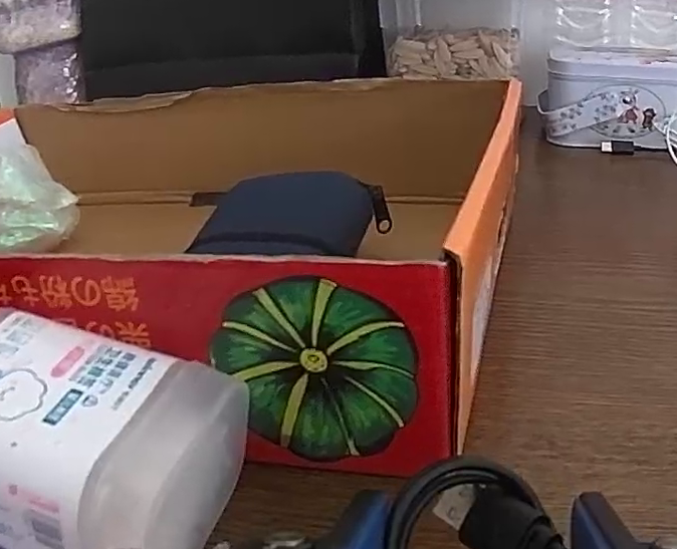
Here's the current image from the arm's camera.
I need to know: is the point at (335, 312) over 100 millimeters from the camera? Yes.
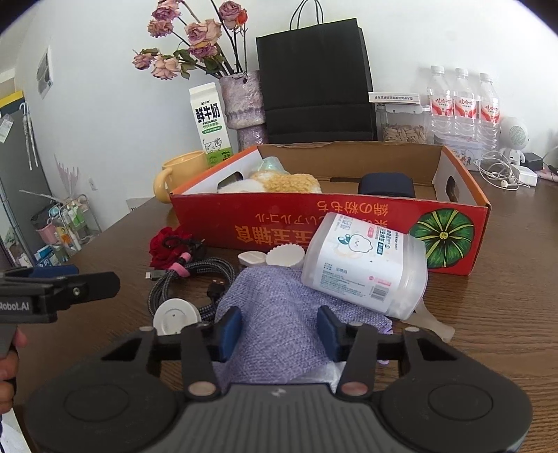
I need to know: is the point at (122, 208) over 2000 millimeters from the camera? No.
